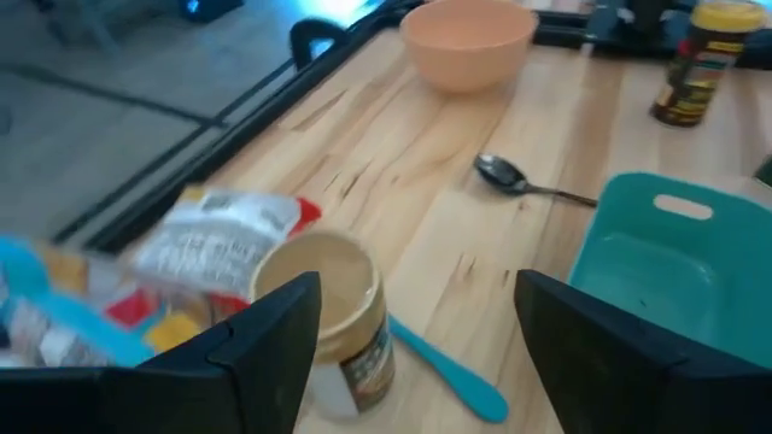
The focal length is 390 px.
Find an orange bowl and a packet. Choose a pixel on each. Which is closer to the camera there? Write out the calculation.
Orange bowl: at (467, 36), depth ≈ 50.3 cm
Packet: at (223, 224), depth ≈ 28.9 cm
Depths: 28.9 < 50.3
Answer: packet
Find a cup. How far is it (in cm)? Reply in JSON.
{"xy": [352, 369], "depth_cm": 18.3}
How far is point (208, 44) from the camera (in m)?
2.95
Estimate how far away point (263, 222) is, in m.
0.30
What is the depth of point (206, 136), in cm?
207.4
